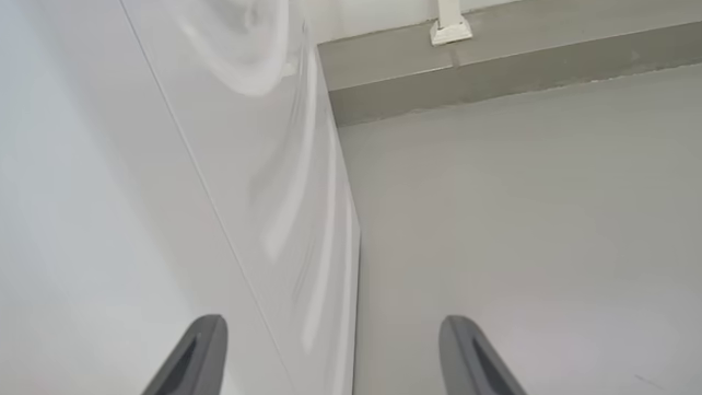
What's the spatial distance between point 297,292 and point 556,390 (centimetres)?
Around 29.5 centimetres.
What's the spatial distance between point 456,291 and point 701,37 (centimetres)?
Around 62.3 centimetres.
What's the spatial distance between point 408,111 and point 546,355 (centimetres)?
Around 53.2 centimetres.
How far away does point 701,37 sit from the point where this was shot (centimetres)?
Around 89.7 centimetres.
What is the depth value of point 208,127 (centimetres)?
Around 26.0 centimetres.
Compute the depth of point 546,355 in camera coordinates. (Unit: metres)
Around 0.544 metres.
